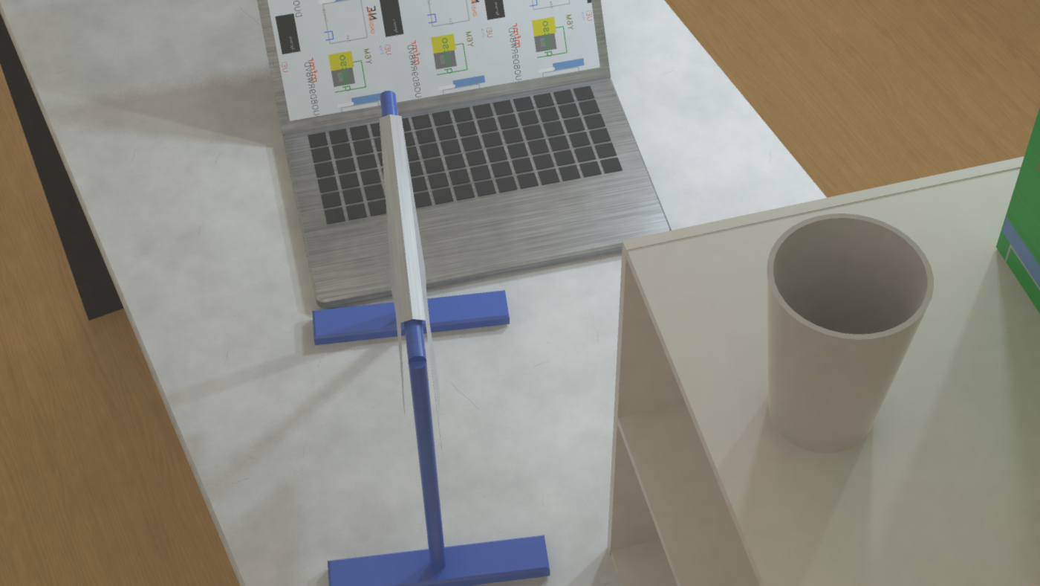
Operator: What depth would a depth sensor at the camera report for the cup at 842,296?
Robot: 0.85 m
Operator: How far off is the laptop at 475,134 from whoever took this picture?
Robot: 1.48 m
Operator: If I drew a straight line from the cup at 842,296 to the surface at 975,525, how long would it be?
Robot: 0.13 m
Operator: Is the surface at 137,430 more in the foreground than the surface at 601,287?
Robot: no
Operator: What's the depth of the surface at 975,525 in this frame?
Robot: 0.83 m
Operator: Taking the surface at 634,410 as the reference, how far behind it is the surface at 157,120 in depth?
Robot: 0.44 m
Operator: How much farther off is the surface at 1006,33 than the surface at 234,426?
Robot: 1.33 m
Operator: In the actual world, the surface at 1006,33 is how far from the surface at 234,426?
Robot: 1.74 m
